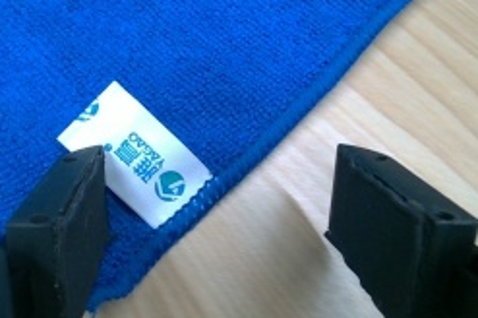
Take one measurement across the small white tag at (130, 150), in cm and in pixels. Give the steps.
Physical size ~ 3.5 cm
Edges: (85, 108), (185, 202)
Apparent size = sqrt((185 - 85)**2 + (202 - 108)**2) = 137 px
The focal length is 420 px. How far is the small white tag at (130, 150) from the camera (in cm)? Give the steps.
Distance = focal length * physical size / apparent size = 420 * 3.5 / 137 = 10.7 cm
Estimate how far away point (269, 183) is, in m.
0.116
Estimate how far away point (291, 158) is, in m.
0.120
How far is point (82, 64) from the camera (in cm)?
10.7
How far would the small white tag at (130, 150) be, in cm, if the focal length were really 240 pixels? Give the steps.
Distance = focal length * physical size / apparent size = 240 * 3.5 / 137 = 6.1 cm
